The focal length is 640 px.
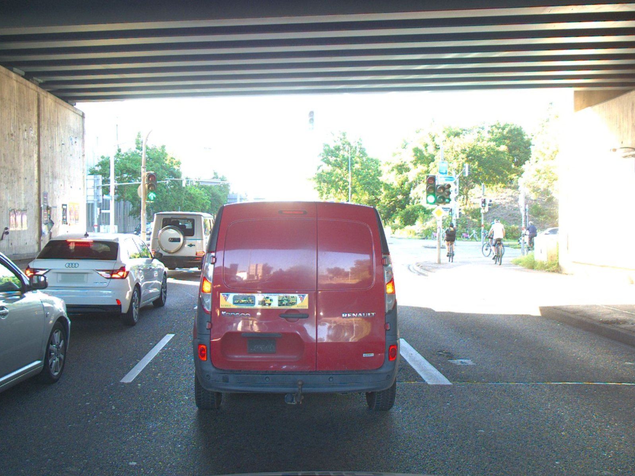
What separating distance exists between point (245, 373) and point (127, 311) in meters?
5.29

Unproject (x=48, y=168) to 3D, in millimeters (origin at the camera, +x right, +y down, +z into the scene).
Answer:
(-7116, -1753, 16733)

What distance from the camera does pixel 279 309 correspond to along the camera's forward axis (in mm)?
5085

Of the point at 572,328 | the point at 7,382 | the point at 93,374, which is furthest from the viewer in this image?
the point at 572,328

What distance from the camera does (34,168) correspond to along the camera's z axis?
15772mm

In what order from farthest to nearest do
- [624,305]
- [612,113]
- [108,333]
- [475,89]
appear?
[475,89], [612,113], [624,305], [108,333]

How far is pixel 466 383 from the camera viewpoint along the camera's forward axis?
6.78m

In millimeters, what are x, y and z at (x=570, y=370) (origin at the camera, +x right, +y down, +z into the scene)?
(2849, 1429, 7328)

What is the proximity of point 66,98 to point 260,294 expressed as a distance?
16774mm

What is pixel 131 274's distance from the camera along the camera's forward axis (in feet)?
32.5

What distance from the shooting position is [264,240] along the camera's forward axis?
16.8 feet

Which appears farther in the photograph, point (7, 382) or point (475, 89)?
point (475, 89)

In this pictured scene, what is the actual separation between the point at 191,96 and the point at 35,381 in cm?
1402

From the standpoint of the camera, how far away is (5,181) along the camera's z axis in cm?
1415

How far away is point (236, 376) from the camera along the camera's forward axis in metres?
5.03

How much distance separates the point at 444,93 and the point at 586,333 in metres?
10.3

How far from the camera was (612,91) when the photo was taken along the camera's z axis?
63.0 feet

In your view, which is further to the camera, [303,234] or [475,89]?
[475,89]

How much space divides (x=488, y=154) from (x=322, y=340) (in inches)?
2666

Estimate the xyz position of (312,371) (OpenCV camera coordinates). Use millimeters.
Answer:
(-39, 1012, 5082)

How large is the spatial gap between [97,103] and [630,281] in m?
15.7

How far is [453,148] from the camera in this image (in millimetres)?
70362

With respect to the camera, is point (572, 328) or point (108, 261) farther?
point (572, 328)
